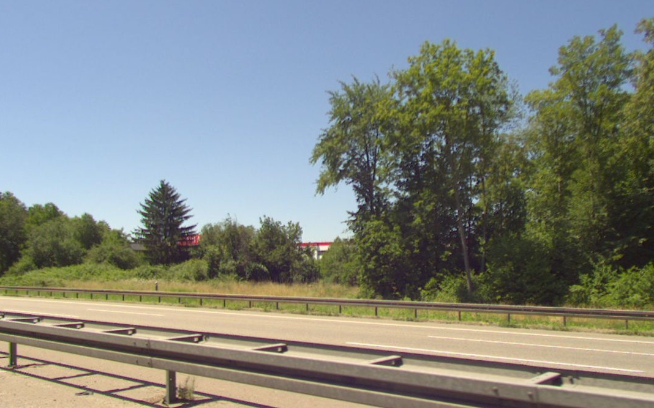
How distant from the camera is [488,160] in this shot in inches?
1677

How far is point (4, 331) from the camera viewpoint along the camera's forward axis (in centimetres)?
832

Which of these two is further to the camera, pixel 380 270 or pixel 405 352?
pixel 380 270

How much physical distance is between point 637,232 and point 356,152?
832 inches

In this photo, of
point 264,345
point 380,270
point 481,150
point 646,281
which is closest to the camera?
point 264,345

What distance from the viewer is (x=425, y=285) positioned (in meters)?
45.4

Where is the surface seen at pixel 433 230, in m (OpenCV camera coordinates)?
(8.13, 2.01, 46.86)

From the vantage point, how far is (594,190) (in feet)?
134

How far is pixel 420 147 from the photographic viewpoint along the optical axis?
167 ft

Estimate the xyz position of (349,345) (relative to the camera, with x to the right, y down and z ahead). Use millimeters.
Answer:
(508, 2981, 13029)

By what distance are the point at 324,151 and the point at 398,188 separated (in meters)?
7.31

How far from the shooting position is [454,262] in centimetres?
4652

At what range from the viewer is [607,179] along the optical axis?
131ft

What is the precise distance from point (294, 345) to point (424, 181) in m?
37.8

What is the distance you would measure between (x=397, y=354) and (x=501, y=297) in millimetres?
31474

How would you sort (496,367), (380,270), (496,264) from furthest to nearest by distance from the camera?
(380,270) > (496,264) > (496,367)

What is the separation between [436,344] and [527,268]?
26.4m

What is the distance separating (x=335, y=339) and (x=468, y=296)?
89.6ft

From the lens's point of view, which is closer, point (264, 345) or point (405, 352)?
point (405, 352)

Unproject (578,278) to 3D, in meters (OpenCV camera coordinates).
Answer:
(16.07, 4.68, 39.51)

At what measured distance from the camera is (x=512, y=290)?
3929cm

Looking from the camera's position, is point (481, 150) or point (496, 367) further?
point (481, 150)

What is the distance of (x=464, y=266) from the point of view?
4112cm
